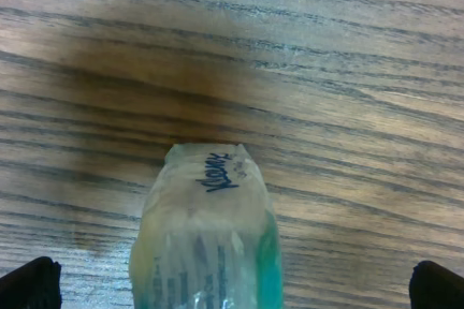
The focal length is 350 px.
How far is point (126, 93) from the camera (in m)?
0.101
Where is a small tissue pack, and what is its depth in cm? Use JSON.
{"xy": [209, 248], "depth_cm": 6.0}
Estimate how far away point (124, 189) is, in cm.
10.7
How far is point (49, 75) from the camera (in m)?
0.097
